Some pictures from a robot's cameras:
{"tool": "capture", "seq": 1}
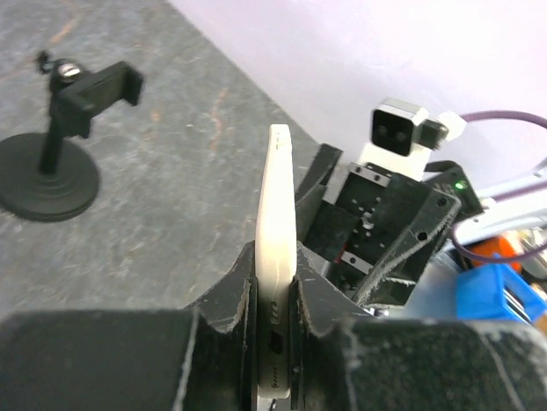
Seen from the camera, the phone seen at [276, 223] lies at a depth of 11.3 centimeters.
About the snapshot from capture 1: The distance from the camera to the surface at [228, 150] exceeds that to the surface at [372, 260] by 28.2 centimeters.
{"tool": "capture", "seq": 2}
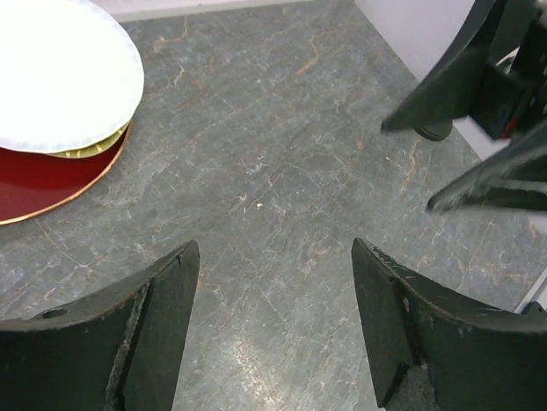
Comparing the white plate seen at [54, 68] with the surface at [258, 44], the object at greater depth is the surface at [258, 44].
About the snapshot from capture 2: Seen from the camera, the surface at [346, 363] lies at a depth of 42.0 centimeters.
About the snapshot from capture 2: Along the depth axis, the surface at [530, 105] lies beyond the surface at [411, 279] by 14.1 centimeters.
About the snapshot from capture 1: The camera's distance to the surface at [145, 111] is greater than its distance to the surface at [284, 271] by 42.6 centimeters.
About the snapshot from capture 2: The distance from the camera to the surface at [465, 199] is 21.7 centimeters.
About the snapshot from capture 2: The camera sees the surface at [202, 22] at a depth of 58.1 centimeters.
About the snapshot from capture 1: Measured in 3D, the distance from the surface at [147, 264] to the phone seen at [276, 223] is 35.1 centimeters.
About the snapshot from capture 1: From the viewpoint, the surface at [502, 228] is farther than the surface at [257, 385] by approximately 35.9 centimeters.
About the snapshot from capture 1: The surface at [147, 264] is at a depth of 42.2 centimeters.
